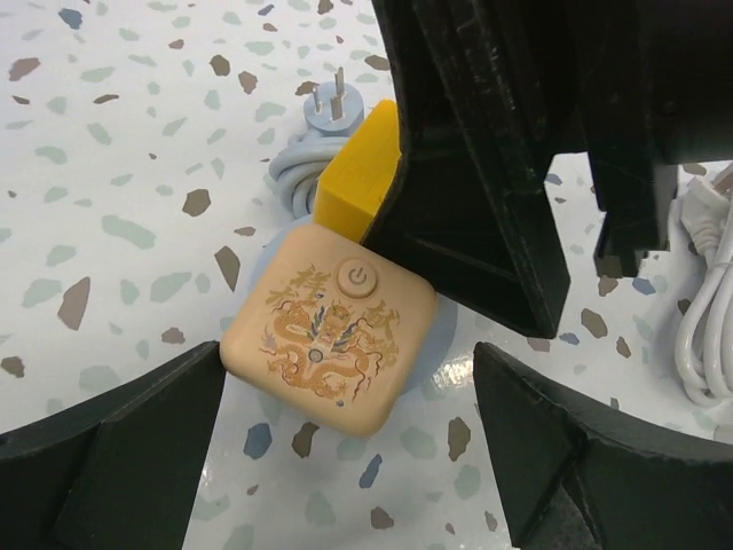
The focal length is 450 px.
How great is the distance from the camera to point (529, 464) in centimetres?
9.9

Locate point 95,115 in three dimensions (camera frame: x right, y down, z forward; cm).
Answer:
(-16.8, -9.8, 26.6)

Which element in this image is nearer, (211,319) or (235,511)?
(235,511)

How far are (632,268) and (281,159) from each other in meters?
0.191

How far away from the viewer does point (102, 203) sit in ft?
0.793

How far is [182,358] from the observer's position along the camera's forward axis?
12.4 centimetres

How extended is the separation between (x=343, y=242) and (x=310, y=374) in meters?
0.045

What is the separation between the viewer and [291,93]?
0.986 feet

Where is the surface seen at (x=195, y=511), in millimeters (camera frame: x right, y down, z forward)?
(-76, 98, 187)

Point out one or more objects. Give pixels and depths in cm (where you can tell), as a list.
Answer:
- peach cube [325, 344]: 13.8 cm
- thin white cord [704, 299]
- yellow cube [361, 173]: 16.4 cm

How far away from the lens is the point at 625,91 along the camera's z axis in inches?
3.17

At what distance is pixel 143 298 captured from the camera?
22.3cm

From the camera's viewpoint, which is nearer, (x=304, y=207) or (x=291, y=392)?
(x=291, y=392)

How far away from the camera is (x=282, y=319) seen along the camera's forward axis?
5.45 inches

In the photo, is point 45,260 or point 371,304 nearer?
point 371,304

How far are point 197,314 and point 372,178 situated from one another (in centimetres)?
12.0

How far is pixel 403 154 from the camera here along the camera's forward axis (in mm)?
103

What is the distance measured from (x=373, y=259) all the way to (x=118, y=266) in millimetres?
152
